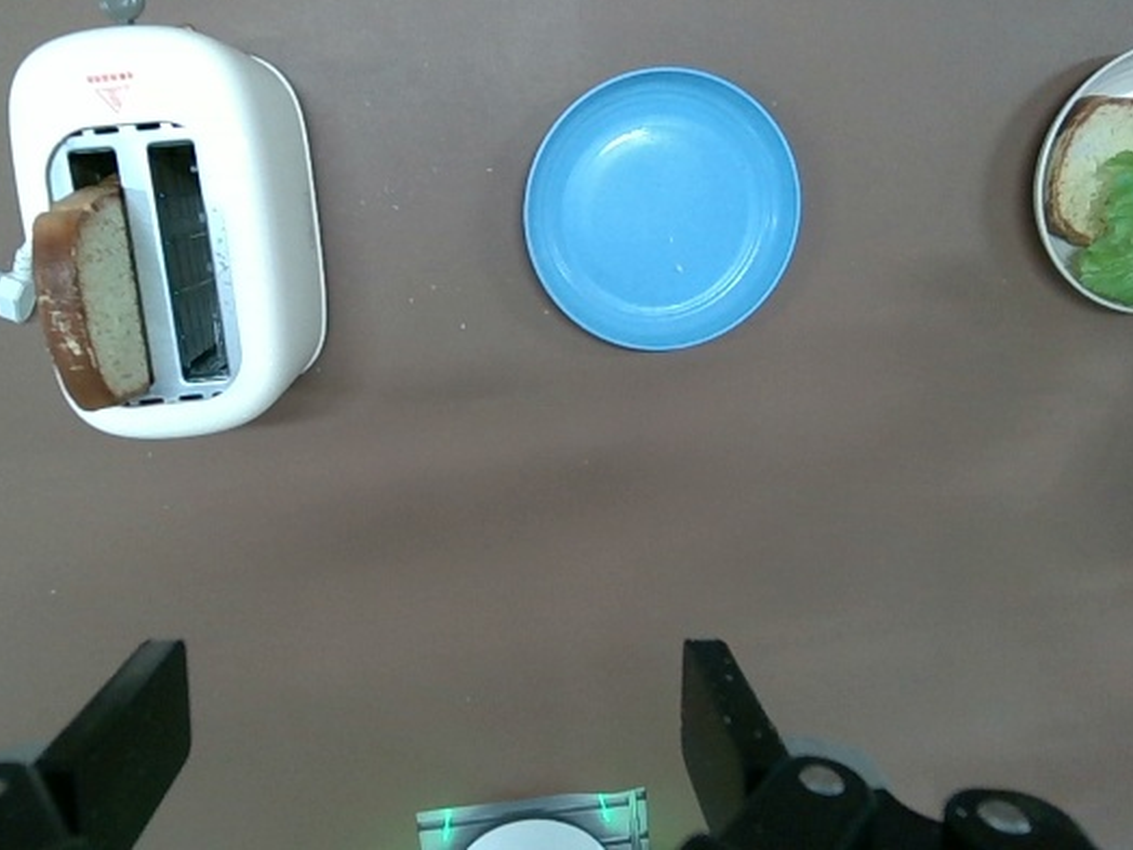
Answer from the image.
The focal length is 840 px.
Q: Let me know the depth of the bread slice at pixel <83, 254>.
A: Relative to the camera, the bread slice at pixel <83, 254> sits at a depth of 15.3 inches.
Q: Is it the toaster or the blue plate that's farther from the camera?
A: Of the toaster and the blue plate, the one sitting further away is the blue plate.
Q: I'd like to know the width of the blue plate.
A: The blue plate measures 7.8 inches across.
